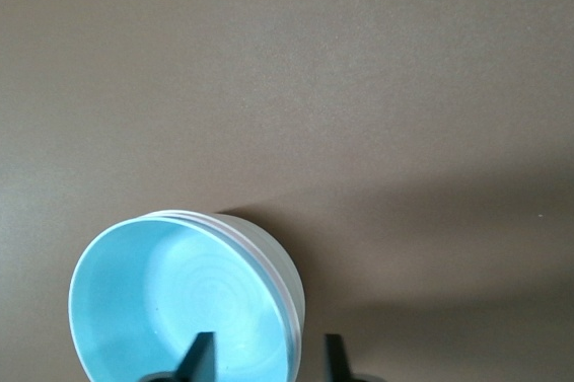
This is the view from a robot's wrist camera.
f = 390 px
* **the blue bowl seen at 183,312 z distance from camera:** 233 mm.
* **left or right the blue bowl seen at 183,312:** Left.
